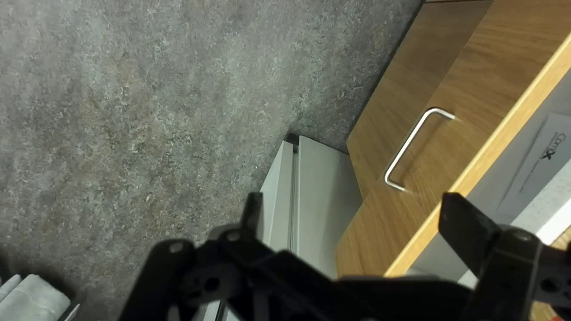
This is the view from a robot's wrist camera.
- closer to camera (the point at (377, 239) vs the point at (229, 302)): the point at (229, 302)
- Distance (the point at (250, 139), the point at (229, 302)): 1.13 metres
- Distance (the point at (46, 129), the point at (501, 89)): 1.48 metres
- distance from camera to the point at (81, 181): 1.35 metres
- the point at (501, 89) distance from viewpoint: 0.31 metres
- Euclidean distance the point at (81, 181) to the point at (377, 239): 1.34 metres
